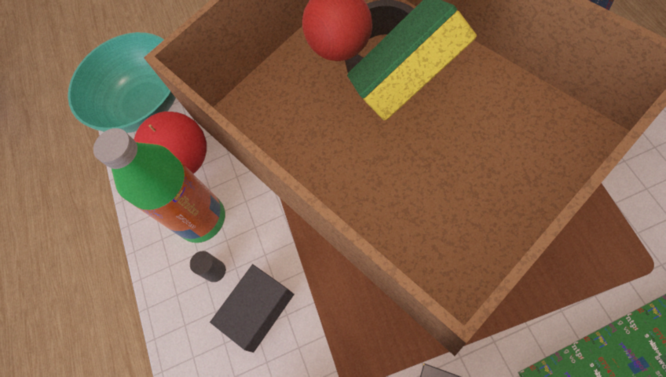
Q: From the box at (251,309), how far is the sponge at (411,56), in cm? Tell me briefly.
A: Somewhere around 27.9 cm.
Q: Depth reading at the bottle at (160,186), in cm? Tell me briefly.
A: Around 41.5 cm.
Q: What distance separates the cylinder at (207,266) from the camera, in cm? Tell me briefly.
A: That's 47.5 cm.
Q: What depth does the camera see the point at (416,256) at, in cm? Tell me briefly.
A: Its depth is about 47.9 cm.
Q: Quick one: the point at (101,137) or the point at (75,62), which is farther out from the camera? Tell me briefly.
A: The point at (75,62) is the farther one.
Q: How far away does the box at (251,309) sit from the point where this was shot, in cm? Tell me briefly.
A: The camera is 45.8 cm from the box at (251,309).
